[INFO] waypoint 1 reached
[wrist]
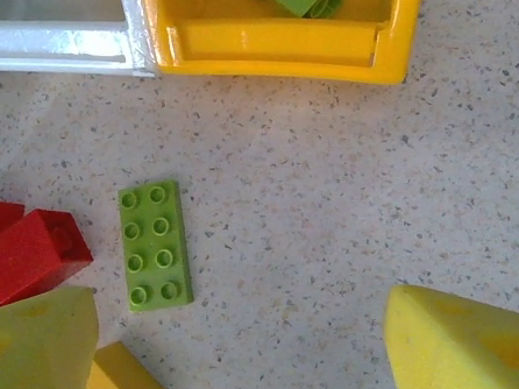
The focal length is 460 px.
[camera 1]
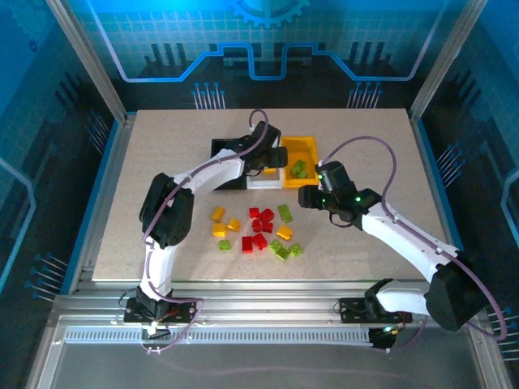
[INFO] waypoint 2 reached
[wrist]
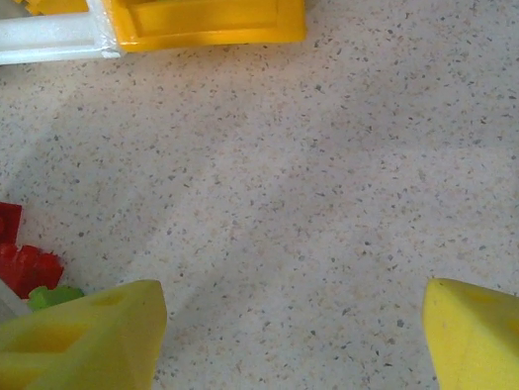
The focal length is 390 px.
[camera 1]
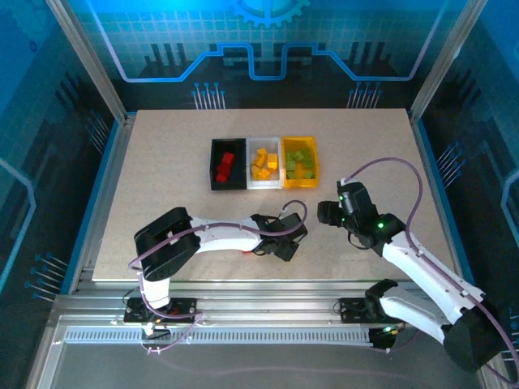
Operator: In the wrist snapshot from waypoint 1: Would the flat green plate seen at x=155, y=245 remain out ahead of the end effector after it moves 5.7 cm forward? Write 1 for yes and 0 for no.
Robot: 1
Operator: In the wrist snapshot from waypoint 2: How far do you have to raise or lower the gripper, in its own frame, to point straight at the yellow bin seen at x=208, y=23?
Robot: Move 4.1 cm up.
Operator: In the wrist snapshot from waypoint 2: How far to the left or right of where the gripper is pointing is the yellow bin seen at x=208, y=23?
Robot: Just about 5.0 cm to the left.
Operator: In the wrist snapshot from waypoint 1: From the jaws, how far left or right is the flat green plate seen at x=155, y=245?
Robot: It comes to 4.2 cm to the left.
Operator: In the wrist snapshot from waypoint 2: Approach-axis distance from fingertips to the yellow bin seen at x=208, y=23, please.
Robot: Close to 17.5 cm.
